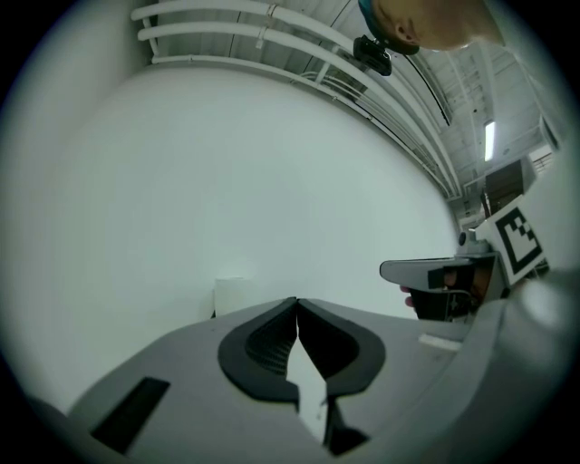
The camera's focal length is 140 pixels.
Input: Which is closer to the camera if you compare the point at (397, 131) and the point at (376, 147)?
Output: The point at (376, 147).
Input: The point at (214, 281) is it farther from camera than the point at (272, 155)?
Output: No.
Input: Estimate the camera's range to the point at (289, 199). Give it in mm.
Output: 464 millimeters.
Input: The point at (390, 166) farther than the point at (299, 160) by? Give it in mm.
Output: 389 millimeters.
Input: Estimate the distance that separates the point at (272, 155) and the point at (299, 160). Give it in mm.
Output: 116 millimeters.
